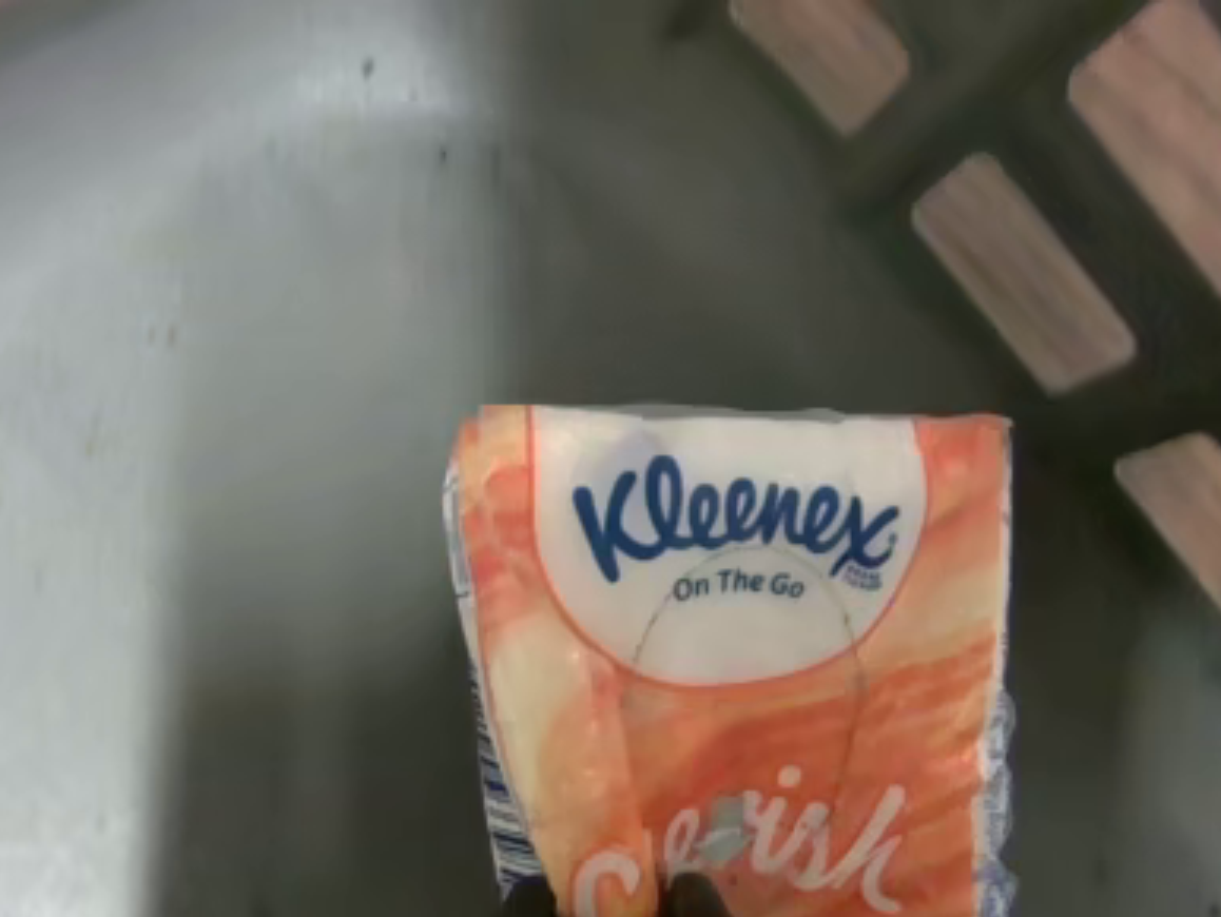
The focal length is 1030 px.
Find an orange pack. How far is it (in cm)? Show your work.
Pixel: (729, 570)
Opposite edges: (483, 777), (1001, 769)
Span in pixels = sqrt((1001 - 483)**2 + (777 - 769)**2) = 518 px
Physical span ~ 4.3 cm
Depth = focal length * physical span / span in pixels = 1030 * 4.3 / 518 = 8.6 cm
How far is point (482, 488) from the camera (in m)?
0.081
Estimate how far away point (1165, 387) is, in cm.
10.2
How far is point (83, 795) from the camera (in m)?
0.099
